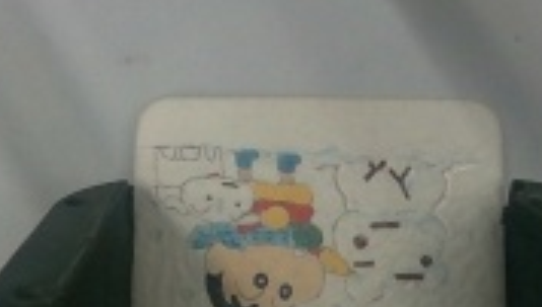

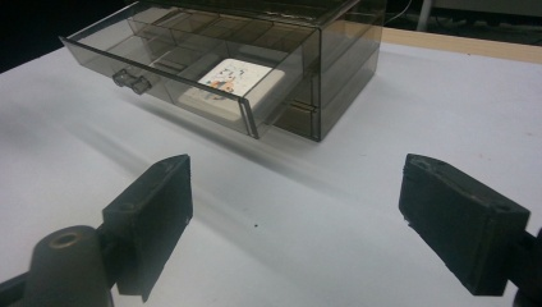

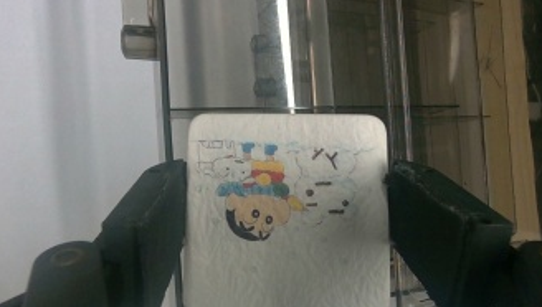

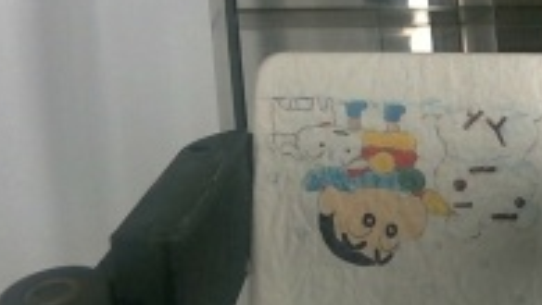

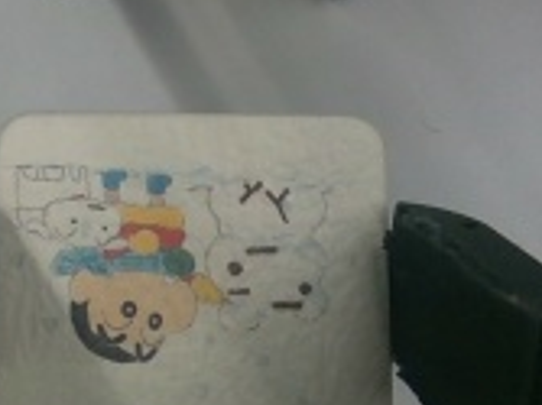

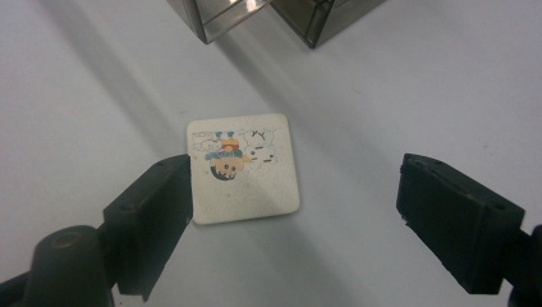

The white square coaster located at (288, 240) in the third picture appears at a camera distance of 8.6 cm.
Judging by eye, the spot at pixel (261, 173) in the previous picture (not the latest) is 9.2 cm from the camera.
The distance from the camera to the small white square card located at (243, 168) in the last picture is 15.7 cm.
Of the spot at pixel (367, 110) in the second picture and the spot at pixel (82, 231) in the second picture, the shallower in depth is the spot at pixel (82, 231) in the second picture.
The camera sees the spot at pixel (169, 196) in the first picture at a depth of 9.0 cm.
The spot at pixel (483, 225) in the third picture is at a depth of 6.4 cm.
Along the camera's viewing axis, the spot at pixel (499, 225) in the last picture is 6.1 cm out.
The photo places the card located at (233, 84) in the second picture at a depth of 19.9 cm.
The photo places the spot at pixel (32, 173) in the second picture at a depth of 27.3 cm.
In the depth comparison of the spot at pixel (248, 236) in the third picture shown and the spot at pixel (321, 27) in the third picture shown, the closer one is the spot at pixel (248, 236) in the third picture shown.
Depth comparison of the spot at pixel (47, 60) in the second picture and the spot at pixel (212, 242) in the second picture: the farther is the spot at pixel (47, 60) in the second picture.
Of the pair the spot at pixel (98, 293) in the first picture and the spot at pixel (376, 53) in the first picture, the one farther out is the spot at pixel (376, 53) in the first picture.
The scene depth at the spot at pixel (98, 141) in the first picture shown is 11.1 cm.
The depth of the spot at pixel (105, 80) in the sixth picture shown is 16.2 cm.
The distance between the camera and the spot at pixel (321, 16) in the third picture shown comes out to 15.3 cm.
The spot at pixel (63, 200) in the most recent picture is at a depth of 14.4 cm.
